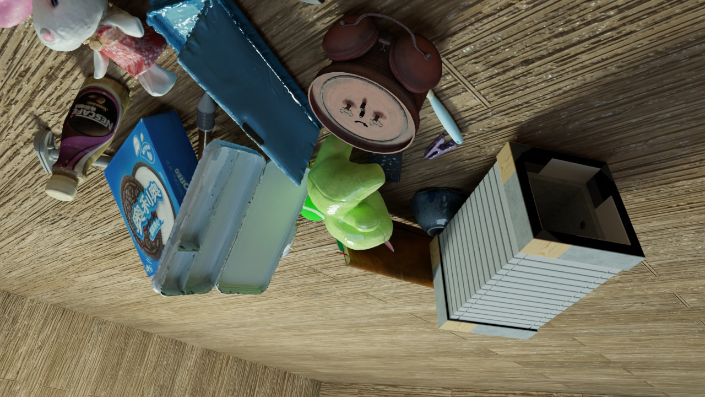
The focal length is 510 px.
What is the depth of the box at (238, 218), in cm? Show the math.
Edge pixels: (235, 144), (174, 296)
Real size across the line of sight ≈ 21.5 cm
Size in the image = √((235 − 174)² + (296 − 144)²) = 164 px
Depth = focal length × real size ÷ size in the image = 510 × 21.5 ÷ 164 = 66.9 cm
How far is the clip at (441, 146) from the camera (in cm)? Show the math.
Edge pixels: (445, 136), (424, 157)
Real size across the line of sight ≈ 3.9 cm
Size in the image = √((445 − 424)² + (157 − 136)²) = 30 px
Depth = focal length × real size ÷ size in the image = 510 × 3.9 ÷ 30 = 66.3 cm
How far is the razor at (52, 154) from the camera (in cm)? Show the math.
Edge pixels: (34, 137), (106, 167)
Real size across the line of sight ≈ 13.0 cm
Size in the image = √((106 − 34)² + (167 − 137)²) = 78 px
Depth = focal length × real size ÷ size in the image = 510 × 13.0 ÷ 78 = 85.0 cm
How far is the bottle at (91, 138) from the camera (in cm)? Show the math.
Edge pixels: (110, 78), (60, 200)
Real size across the line of sight ≈ 16.7 cm
Size in the image = √((110 − 60)² + (200 − 78)²) = 132 px
Depth = focal length × real size ÷ size in the image = 510 × 16.7 ÷ 132 = 64.5 cm
